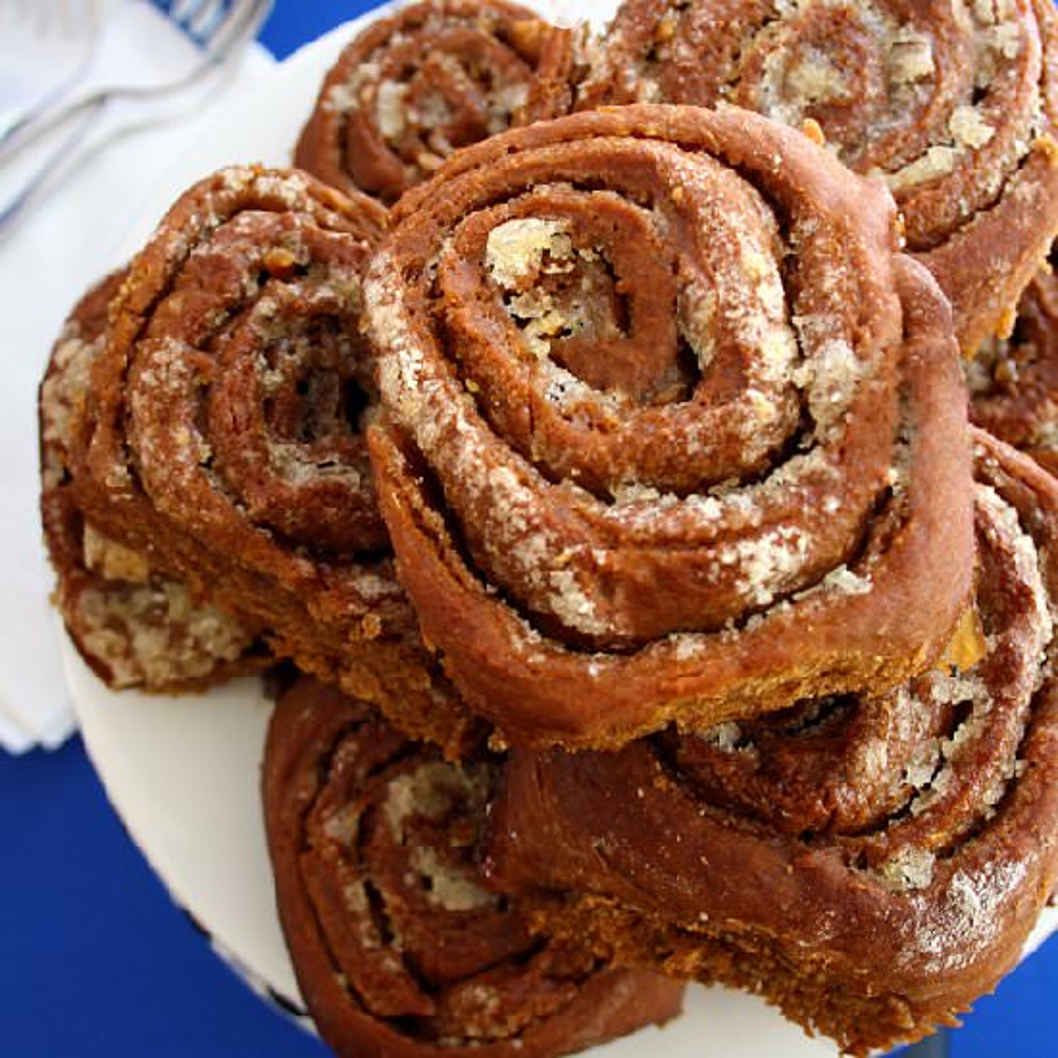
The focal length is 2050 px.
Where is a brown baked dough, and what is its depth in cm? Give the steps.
Position in the image: (666, 426)
Edges: (528, 131), (793, 697)
Size in the image = sqrt((793 - 528)^2 + (697 - 131)^2) = 625 px
Physical size ≈ 8.5 cm
Depth = focal length * physical size / size in the image = 2050 * 8.5 / 625 = 27.9 cm
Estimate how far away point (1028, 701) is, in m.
0.314
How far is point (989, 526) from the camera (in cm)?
31.9
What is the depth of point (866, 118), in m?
0.322
